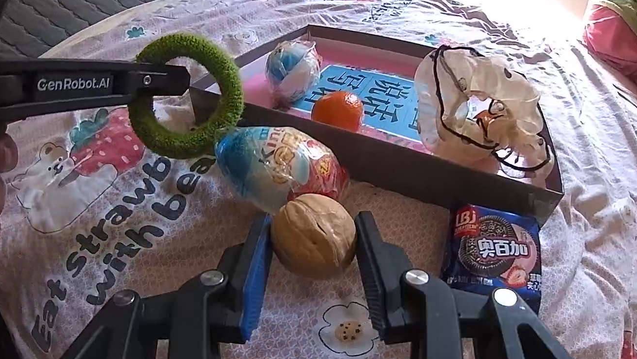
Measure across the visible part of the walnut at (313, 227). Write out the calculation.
True size ≈ 3.2 cm
Endpoints: (313, 193), (313, 279)
Size in the image = 279 - 193 = 86 px
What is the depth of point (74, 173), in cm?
19.0
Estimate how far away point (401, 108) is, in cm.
27.4
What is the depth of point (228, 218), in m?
0.174
